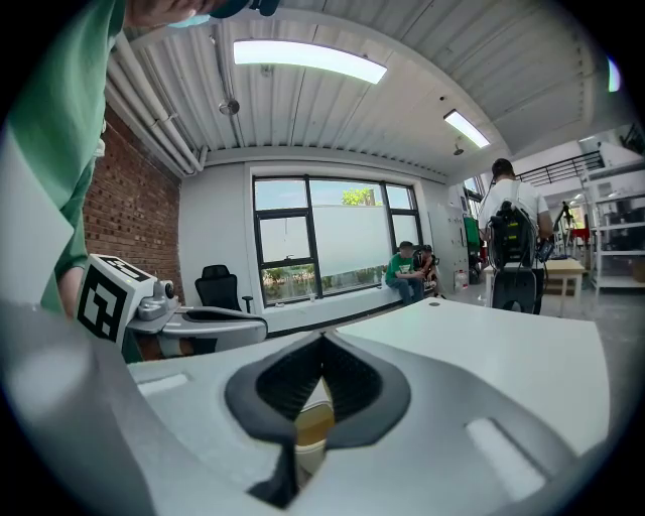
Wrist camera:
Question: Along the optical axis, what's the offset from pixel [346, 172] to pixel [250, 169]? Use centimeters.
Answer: -55 cm

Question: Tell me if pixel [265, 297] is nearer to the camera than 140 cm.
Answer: no

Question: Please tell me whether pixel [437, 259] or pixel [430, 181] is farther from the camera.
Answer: pixel [430, 181]

